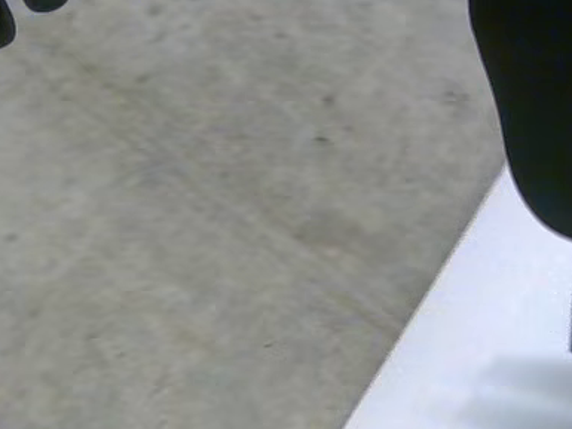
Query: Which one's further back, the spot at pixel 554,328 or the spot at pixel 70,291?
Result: The farther one is the spot at pixel 70,291.
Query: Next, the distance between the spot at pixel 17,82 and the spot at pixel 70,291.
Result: Around 197 millimeters.
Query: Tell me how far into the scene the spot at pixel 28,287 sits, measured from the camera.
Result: Looks like 470 millimeters.
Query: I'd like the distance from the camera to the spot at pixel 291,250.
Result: Depth: 515 millimeters.
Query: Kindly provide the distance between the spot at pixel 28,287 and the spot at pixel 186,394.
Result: It comes to 158 millimeters.
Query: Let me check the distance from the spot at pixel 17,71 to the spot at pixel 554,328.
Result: Just about 465 millimeters.
